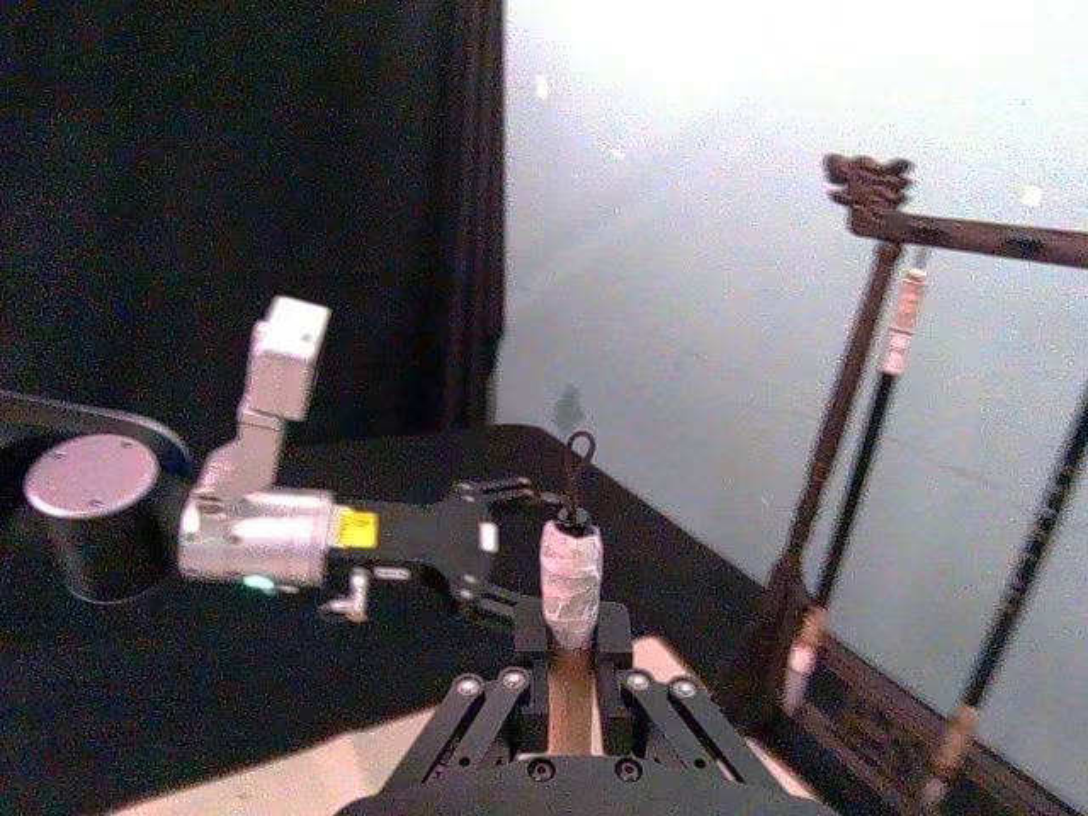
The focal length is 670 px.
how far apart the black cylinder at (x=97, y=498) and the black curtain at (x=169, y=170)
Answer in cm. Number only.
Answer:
59.4
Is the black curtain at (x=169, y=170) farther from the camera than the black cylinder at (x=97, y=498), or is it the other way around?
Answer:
black curtain
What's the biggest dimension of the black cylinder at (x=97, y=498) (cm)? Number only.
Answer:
9.2
